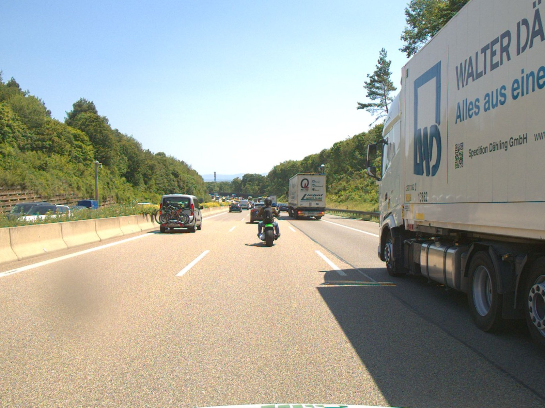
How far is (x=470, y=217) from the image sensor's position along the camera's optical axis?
23.4 feet

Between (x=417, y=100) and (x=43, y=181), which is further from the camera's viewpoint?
(x=43, y=181)

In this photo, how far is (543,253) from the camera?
5591 millimetres

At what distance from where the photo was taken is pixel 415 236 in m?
10.4

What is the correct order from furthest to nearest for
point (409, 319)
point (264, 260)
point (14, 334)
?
point (264, 260), point (409, 319), point (14, 334)

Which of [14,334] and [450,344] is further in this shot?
[14,334]

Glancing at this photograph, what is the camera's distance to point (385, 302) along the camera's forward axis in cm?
830

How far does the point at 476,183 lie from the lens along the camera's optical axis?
689cm

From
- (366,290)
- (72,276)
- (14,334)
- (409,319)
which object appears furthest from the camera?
(72,276)

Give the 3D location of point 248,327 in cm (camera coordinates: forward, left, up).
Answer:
(669, 30, -143)

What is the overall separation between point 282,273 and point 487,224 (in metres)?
5.55

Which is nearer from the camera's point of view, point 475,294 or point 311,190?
point 475,294

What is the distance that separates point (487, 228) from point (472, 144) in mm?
1040

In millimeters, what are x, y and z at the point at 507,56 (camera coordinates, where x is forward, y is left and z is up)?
(6071, -2599, 1561)

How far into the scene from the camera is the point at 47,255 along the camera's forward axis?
15084 mm

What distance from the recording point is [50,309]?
7552 mm

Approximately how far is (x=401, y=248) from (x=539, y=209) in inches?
219

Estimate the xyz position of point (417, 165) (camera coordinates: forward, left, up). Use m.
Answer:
(9.50, -2.51, 0.64)

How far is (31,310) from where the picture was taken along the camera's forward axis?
7577mm

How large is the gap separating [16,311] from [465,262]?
6108 mm

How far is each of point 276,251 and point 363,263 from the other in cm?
373

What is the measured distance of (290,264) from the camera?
13422 millimetres

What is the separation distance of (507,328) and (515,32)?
3071mm
